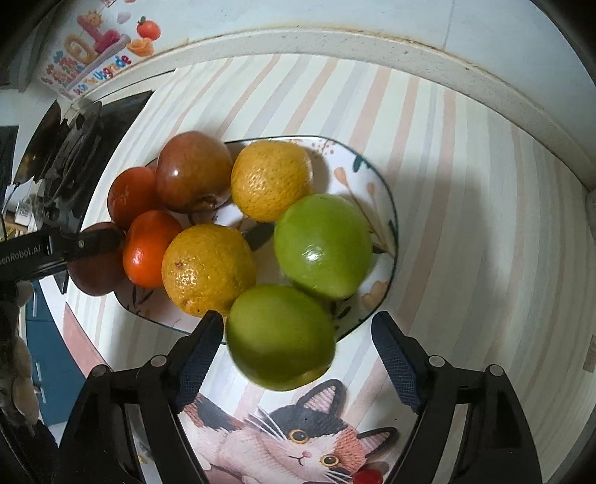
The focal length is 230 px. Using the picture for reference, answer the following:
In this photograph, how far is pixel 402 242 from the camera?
0.159 meters

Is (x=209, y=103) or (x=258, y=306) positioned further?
(x=209, y=103)

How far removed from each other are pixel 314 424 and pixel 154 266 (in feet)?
0.560

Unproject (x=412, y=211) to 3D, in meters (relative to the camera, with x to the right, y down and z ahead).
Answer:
(0.090, -0.032, 0.161)

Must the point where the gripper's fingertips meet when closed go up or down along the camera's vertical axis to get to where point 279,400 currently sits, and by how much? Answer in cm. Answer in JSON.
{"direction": "down", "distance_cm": 8.0}

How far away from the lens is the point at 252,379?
0.098m

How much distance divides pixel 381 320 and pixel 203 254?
0.312 feet

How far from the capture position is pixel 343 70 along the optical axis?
0.199m

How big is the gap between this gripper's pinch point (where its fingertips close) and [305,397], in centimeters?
7.8

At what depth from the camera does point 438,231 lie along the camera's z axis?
154 millimetres

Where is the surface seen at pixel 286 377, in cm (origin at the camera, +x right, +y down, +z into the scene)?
(-0.4, 5.6, 9.2)

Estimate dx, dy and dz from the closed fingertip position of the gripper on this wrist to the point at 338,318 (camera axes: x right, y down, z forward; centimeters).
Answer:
(2.6, 0.4, 0.9)

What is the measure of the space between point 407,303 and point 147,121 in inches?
16.03

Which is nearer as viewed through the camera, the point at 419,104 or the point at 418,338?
the point at 418,338

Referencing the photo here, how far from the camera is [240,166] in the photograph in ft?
0.432

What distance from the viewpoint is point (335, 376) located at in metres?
0.151

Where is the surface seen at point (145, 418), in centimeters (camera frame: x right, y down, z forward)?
(-4.2, 4.6, 4.1)

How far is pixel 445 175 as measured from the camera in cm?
15.9

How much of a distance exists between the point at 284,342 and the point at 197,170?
4.53 inches

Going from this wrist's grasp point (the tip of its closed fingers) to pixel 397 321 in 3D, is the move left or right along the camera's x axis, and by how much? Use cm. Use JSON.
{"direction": "right", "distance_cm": 7.2}

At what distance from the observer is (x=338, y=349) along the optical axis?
154 millimetres

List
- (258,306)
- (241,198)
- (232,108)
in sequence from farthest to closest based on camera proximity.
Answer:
(232,108)
(241,198)
(258,306)

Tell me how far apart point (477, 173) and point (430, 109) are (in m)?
0.082

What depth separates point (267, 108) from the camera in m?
0.207

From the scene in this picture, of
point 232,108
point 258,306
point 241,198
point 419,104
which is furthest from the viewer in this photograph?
point 232,108

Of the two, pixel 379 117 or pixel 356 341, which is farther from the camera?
pixel 379 117

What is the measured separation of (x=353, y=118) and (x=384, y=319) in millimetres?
181
